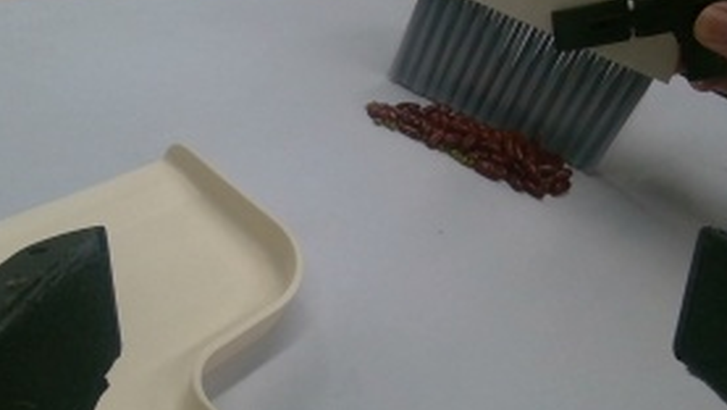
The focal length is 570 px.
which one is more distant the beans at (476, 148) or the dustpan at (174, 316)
beans

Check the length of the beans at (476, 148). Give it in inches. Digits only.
4.5

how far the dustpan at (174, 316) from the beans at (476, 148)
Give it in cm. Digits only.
21.4

